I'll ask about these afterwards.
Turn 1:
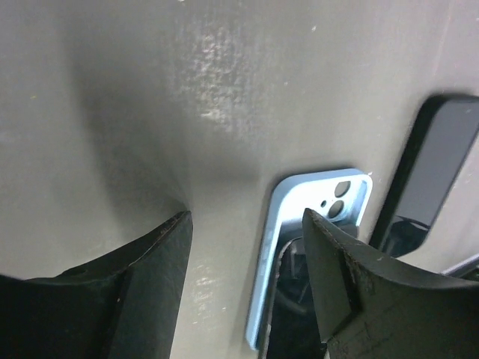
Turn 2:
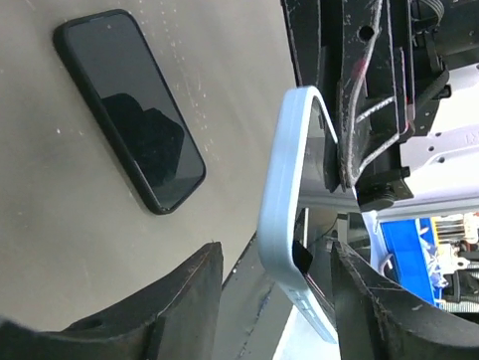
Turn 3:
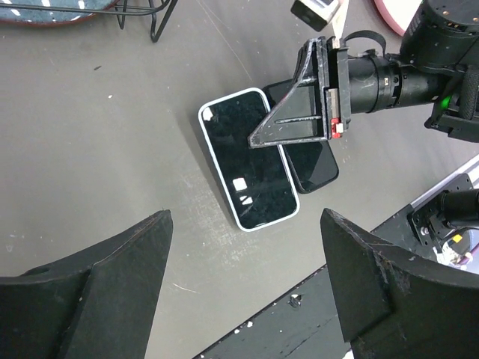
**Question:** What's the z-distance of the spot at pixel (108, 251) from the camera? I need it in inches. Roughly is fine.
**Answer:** That's 4 inches.

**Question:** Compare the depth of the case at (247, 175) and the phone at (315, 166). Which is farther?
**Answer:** The phone, I'd say.

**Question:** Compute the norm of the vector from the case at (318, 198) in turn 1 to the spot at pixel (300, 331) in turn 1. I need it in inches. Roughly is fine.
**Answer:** Roughly 4 inches.

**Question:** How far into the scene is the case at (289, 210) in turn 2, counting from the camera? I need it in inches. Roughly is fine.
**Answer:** Maybe 5 inches.

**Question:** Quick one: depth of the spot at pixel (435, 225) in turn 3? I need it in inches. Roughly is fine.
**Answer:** Maybe 19 inches.

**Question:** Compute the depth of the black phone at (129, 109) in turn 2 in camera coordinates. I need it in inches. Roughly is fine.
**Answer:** It's about 12 inches away.

